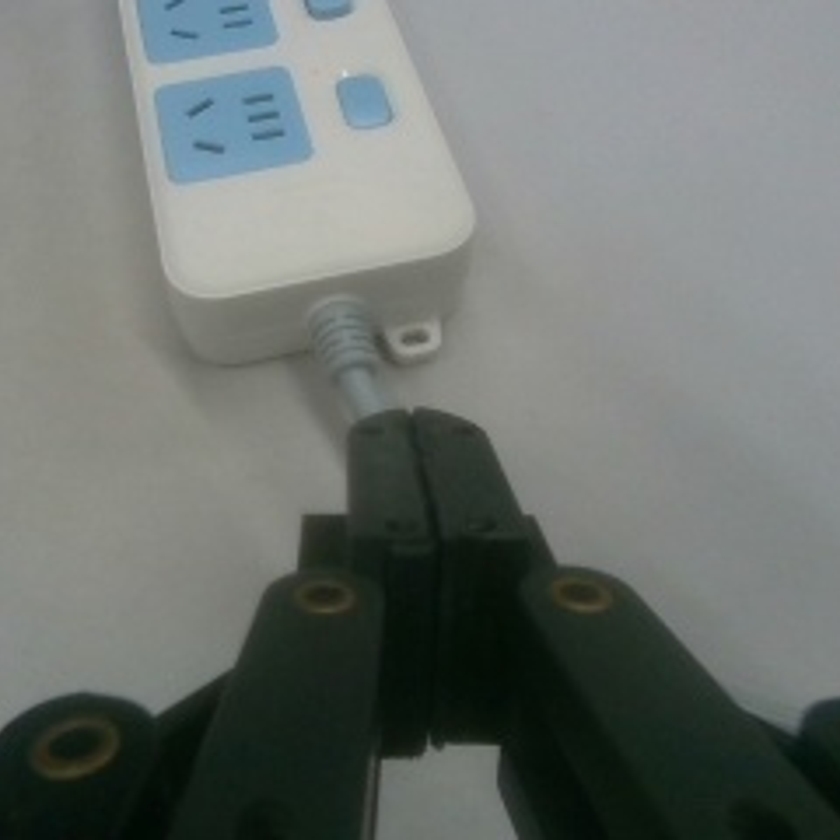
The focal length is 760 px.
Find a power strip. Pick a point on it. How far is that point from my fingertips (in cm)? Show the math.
Where the fingertips would meet: pixel (402, 464), depth ≈ 11.2 cm
Power strip: pixel (292, 159), depth ≈ 17.7 cm
Ahead = object depth - fingertip depth = 17.7 - 11.2 = 6.5 cm
Right of the fingertips ≈ -2.0 cm
Down from the fingertips ≈ -6.7 cm
Distance = √(ahead² + right² + down²) = √(6.5² + (-2.0)² + (-6.7)²) = 9.5 cm
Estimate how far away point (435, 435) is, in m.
0.11
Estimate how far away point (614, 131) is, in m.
0.22
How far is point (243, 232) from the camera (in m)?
0.17
